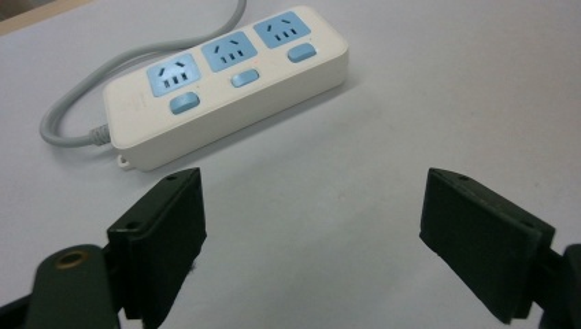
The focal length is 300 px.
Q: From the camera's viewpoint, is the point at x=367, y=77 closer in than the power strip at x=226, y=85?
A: Nope.
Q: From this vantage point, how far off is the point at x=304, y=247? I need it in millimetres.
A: 167
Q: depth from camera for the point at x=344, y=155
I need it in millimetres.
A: 194
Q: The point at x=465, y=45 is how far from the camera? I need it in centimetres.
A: 23.7
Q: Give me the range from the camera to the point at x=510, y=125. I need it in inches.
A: 7.7
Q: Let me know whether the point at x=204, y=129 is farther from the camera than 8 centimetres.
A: Yep.
